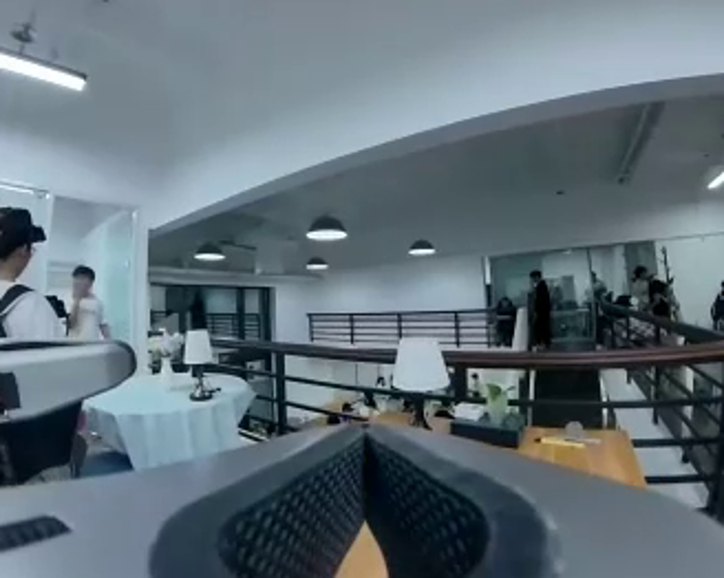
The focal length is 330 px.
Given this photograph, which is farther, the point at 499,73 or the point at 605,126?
the point at 605,126

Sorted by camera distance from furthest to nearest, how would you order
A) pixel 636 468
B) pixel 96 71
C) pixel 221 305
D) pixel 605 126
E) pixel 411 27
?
1. pixel 221 305
2. pixel 605 126
3. pixel 96 71
4. pixel 411 27
5. pixel 636 468

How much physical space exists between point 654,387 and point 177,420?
141.56 inches

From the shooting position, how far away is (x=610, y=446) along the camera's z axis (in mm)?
893

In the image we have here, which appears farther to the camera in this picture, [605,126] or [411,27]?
[605,126]

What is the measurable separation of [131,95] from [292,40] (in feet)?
6.763

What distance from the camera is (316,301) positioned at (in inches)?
327.02

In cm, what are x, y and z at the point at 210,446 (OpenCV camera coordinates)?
(-80.4, 84.7, 162.8)

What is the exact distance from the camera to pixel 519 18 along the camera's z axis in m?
1.380

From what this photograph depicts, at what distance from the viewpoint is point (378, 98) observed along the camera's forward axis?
72.95 inches

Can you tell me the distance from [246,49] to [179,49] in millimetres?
660

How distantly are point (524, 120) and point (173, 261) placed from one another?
6.045 m

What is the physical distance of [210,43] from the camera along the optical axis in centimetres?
246.4

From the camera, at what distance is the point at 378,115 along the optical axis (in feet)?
6.063

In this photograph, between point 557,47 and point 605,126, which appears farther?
point 605,126

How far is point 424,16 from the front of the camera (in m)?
1.698

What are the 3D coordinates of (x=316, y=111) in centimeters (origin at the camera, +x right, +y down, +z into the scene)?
(-32.1, -123.0, 212.6)

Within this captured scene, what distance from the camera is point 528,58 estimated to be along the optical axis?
4.477 ft

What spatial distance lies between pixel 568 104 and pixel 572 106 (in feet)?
0.103

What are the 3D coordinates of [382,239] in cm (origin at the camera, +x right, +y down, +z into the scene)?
(44.2, -105.3, 699.8)

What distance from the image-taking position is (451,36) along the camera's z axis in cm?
159.7

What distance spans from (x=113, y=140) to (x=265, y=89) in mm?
2004

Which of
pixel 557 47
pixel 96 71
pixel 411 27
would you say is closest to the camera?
pixel 557 47
